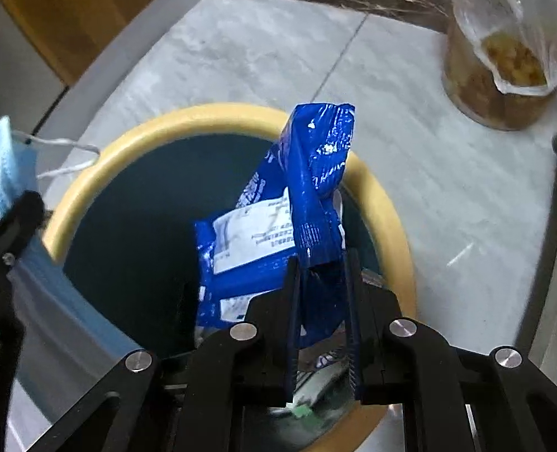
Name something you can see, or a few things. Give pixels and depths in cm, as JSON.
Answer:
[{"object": "grey tile floor", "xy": [268, 57], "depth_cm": 59.4}, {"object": "bin", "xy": [223, 116], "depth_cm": 22.8}]

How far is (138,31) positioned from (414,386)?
79.7 centimetres

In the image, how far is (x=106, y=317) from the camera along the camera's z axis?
0.870ft

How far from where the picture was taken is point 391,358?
0.073 meters

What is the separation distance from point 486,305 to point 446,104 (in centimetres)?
32.2

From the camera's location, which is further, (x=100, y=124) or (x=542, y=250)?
(x=100, y=124)

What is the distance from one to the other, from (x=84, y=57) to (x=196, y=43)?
9.78 inches

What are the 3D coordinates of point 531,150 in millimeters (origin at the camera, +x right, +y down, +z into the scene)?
(392, -107, 422)

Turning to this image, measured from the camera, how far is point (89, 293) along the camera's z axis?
24.8 centimetres

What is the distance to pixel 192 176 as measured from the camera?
277 mm

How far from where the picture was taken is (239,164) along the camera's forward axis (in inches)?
10.41

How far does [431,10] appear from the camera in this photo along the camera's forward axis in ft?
1.843

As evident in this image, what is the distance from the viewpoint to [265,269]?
15.6 cm

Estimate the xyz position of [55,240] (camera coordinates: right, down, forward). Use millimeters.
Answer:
(-168, 16, 219)

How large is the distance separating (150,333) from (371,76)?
507mm

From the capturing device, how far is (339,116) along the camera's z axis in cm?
12.2

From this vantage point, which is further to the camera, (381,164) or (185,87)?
(185,87)

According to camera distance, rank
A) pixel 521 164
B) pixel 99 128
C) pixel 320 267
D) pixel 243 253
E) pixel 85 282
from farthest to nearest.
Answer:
1. pixel 99 128
2. pixel 521 164
3. pixel 85 282
4. pixel 243 253
5. pixel 320 267
